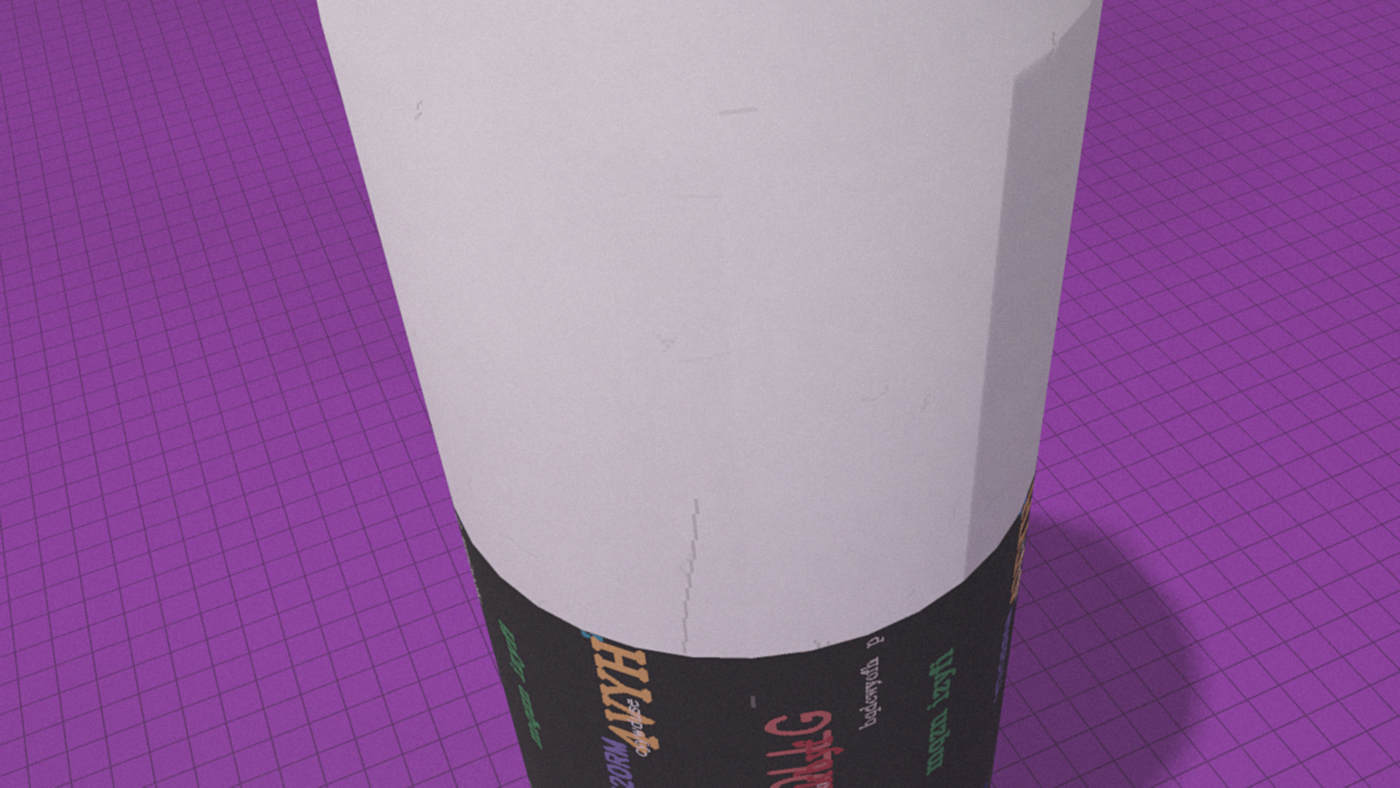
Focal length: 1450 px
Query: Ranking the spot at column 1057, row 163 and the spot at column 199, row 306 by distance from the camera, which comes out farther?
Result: spot at column 199, row 306
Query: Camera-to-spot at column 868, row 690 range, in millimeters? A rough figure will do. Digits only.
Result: 195
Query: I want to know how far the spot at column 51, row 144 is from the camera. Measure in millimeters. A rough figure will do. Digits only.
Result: 568
